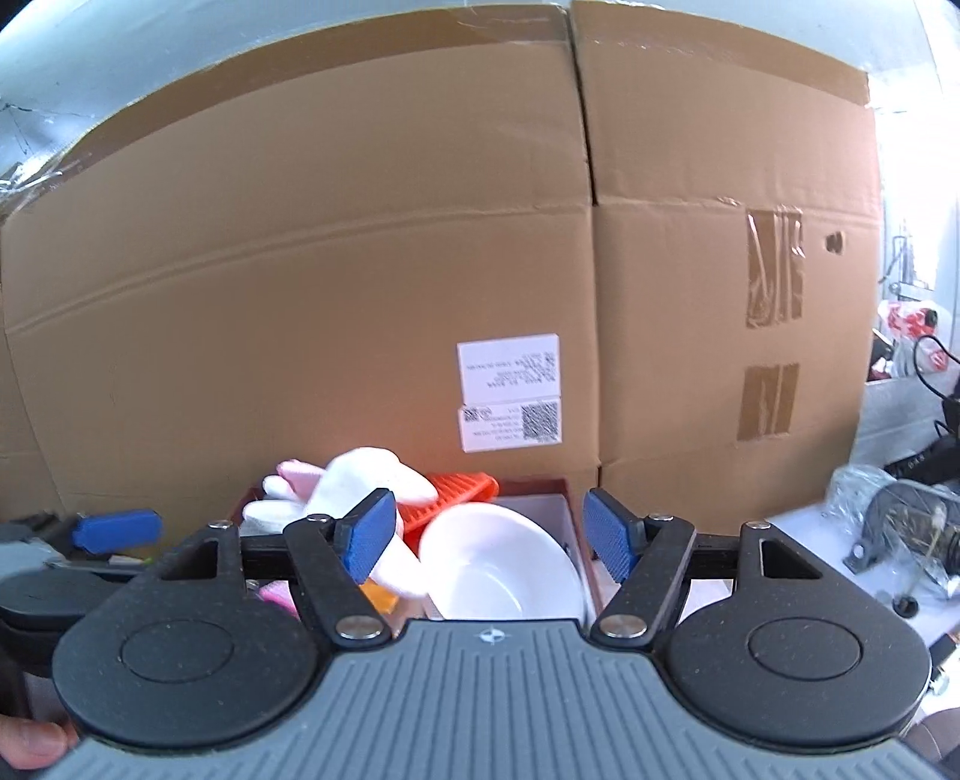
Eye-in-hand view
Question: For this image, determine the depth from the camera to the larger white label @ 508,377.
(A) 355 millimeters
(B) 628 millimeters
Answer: (A) 355 millimeters

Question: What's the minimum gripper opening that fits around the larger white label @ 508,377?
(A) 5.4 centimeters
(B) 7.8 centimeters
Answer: (B) 7.8 centimeters

